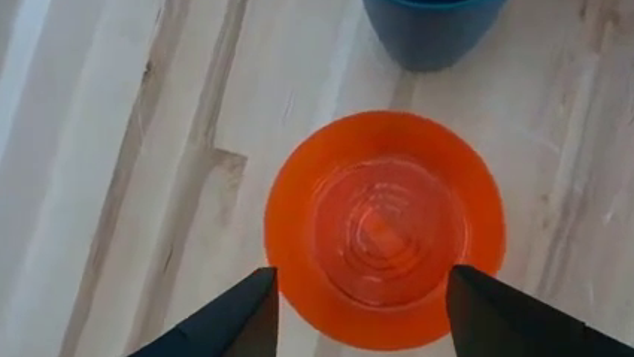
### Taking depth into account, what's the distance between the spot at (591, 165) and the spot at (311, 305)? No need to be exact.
Straight line: 7 inches.

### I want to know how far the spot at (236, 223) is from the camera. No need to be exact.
Somewhere near 12 inches.

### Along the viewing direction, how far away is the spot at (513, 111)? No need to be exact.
It's roughly 11 inches from the lens.

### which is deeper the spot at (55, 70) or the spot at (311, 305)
The spot at (55, 70), I'd say.

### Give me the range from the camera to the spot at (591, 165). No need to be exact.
It's about 11 inches away.

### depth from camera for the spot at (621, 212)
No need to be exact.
I'd estimate 10 inches.

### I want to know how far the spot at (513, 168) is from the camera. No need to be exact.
It's roughly 11 inches from the lens.

